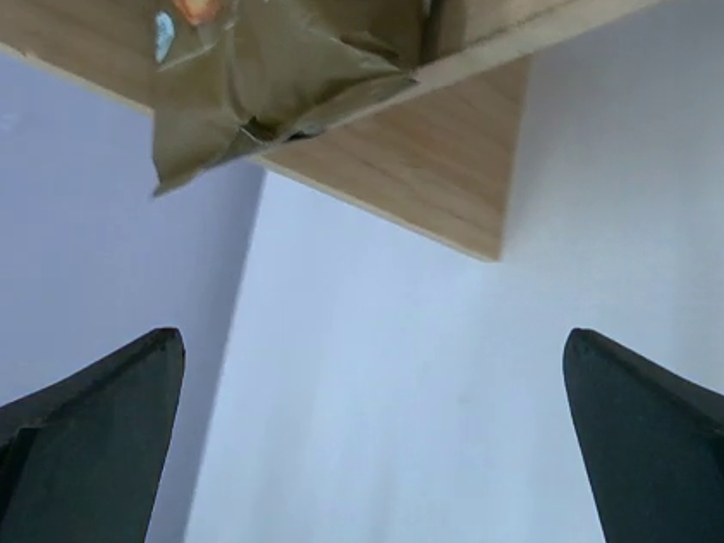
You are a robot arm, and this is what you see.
Prompt: depth from camera for point 642,0
In centimetres, please.
Response: about 18.4 centimeters

Prompt: Tell me the distance from the camera to point 422,414. In centimetres, please.
Response: about 49.8 centimeters

Prompt: What distance separates point 568,107 from the camera? In centimetres, please.
Response: about 47.1 centimeters

Prompt: What's the camera depth reading for point 122,318? In centimetres, please.
Response: about 74.9 centimeters

Prompt: Which has the lower depth value, point 284,258 or point 442,344?
Response: point 442,344

Prompt: Given 5 centimeters, is point 666,418 nearer the camera than that? Answer yes or no.
Response: no

